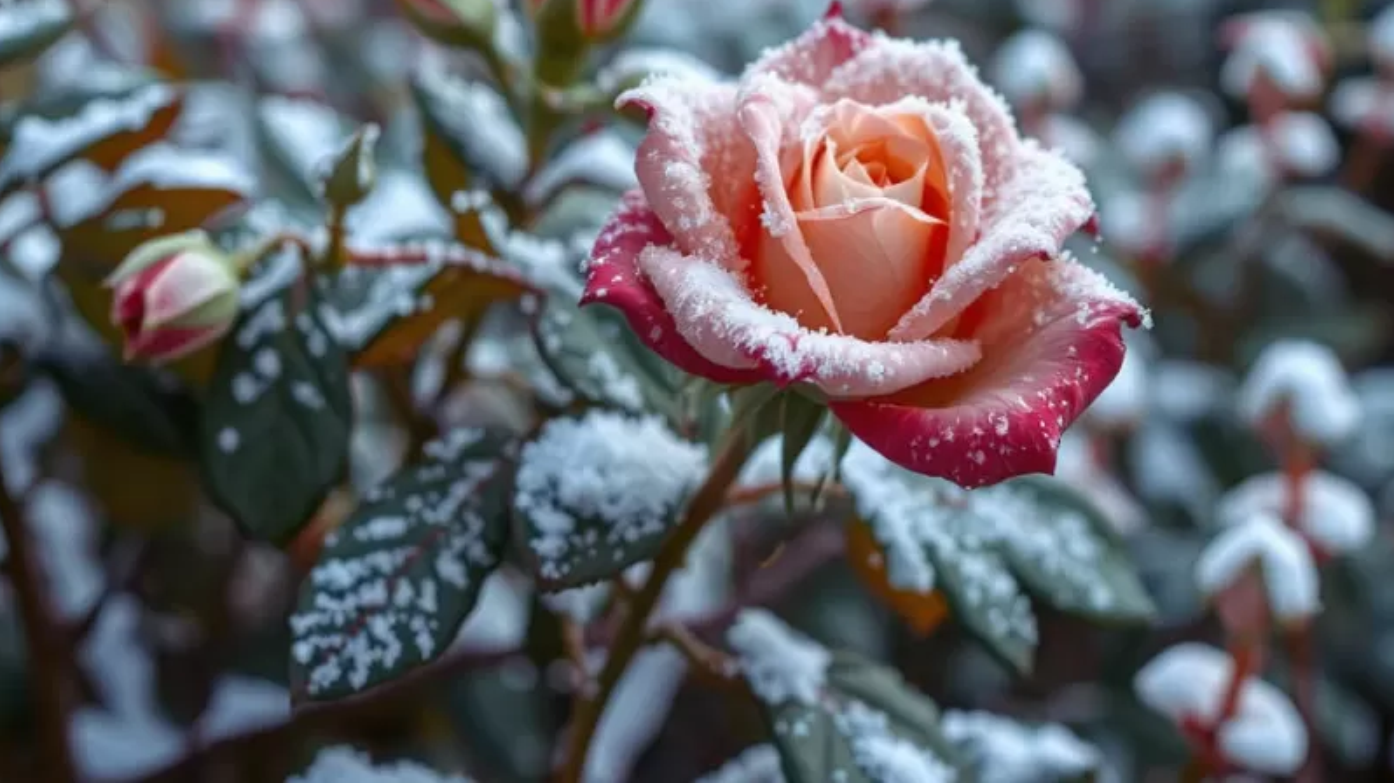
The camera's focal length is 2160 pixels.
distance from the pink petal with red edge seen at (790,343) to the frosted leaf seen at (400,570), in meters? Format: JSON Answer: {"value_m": 0.102}
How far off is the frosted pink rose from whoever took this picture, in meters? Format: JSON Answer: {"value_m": 0.315}
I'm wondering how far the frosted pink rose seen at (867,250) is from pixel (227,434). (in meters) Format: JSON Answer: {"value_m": 0.134}
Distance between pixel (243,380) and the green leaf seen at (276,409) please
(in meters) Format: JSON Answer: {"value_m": 0.008}
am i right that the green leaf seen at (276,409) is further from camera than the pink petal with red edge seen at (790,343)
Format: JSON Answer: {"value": true}
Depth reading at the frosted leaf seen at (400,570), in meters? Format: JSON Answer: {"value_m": 0.369}
